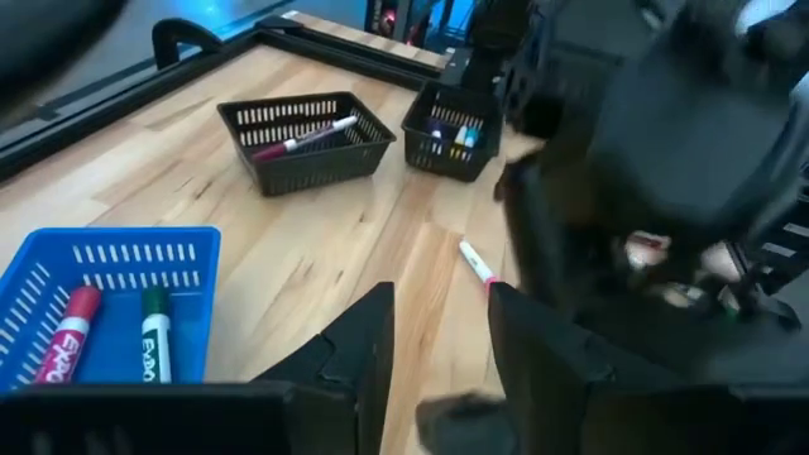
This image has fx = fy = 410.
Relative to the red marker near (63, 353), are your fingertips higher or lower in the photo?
The fingertips are higher in the photo.
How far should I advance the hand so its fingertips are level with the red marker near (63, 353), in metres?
Looks like 0.11 metres.
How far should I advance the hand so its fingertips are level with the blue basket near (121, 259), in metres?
Looks like 0.17 metres.
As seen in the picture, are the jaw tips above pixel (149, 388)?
Yes.
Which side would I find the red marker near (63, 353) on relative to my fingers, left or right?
From what I can see, left.
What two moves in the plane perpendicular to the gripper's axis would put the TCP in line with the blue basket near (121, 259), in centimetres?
Move 21 centimetres to the left and 6 centimetres down.
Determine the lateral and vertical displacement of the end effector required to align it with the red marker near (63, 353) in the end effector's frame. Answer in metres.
The alignment correction needed for the red marker near (63, 353) in the gripper's own frame is 0.22 metres to the left and 0.10 metres down.
